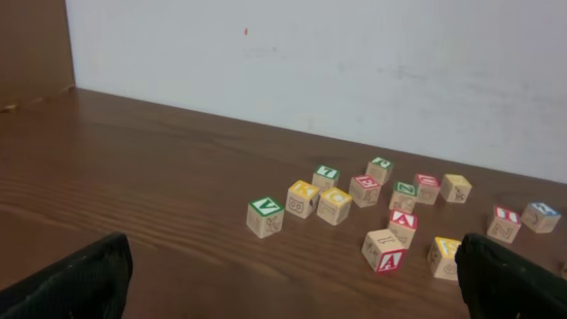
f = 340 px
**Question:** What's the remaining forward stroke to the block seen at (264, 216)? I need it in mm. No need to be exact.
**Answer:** 212 mm

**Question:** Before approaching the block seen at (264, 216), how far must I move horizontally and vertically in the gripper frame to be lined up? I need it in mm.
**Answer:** 28 mm to the left; 164 mm down

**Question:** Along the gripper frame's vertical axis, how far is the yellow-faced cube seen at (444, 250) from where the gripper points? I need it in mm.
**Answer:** 189 mm down

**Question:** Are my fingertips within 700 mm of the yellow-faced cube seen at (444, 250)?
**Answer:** Yes

